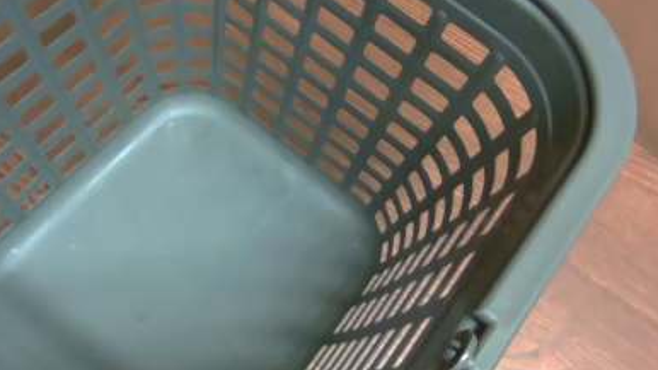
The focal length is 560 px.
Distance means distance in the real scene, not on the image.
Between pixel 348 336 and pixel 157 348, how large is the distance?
0.152 meters

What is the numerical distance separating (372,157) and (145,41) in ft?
0.604

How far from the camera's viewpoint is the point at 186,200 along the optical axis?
1.471 feet

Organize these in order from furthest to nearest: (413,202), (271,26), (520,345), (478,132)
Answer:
(520,345) → (413,202) → (271,26) → (478,132)

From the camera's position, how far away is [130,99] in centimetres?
43.2

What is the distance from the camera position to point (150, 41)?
15.87 inches

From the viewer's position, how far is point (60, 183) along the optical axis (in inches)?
16.37

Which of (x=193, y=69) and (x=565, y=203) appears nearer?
(x=565, y=203)

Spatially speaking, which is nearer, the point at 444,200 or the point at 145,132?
the point at 444,200

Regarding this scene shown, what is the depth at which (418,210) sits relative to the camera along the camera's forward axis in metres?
0.390

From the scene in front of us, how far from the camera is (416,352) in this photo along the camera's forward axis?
0.207m

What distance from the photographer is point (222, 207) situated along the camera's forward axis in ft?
1.483

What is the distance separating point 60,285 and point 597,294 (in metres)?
0.461

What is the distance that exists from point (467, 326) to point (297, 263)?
0.888ft

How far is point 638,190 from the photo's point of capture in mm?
561

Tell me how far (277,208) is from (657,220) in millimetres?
381

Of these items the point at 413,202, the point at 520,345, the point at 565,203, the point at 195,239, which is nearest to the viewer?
the point at 565,203

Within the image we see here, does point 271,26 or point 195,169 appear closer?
point 271,26

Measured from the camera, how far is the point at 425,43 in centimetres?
29.5

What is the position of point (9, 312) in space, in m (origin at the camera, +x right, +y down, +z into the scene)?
(-0.231, 0.093, 0.391)

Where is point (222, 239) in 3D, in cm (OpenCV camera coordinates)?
(-8.5, 4.4, 44.2)

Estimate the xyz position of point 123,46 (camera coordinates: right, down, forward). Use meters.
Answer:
(-0.143, -0.096, 0.388)

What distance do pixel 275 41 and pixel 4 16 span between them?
0.579 ft
